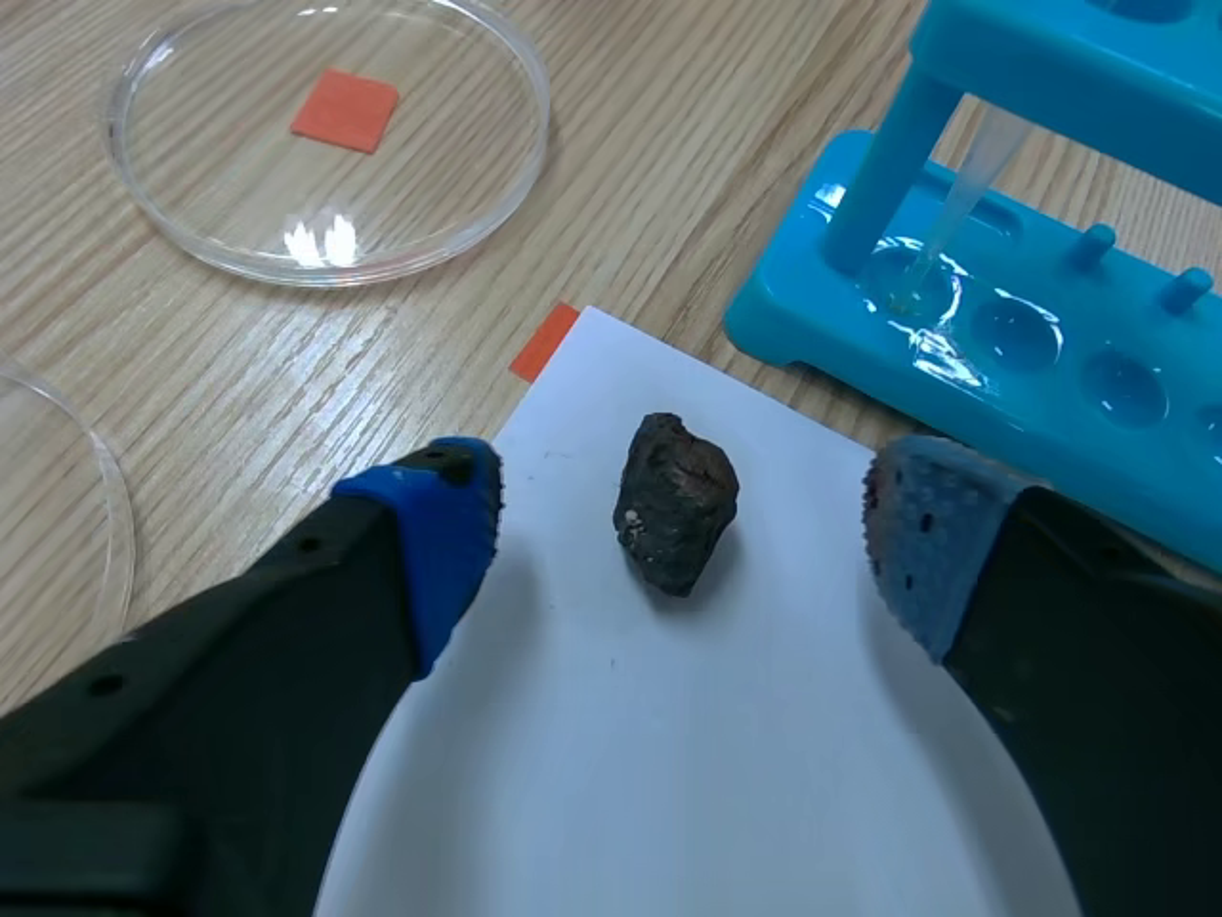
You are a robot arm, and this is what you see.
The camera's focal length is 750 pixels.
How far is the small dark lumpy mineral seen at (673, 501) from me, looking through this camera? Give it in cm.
11.4cm
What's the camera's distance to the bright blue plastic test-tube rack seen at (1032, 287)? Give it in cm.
14.4cm
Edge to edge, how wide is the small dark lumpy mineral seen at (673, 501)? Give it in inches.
0.7in
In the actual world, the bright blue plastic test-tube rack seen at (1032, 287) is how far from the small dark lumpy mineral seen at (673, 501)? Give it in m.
0.087m
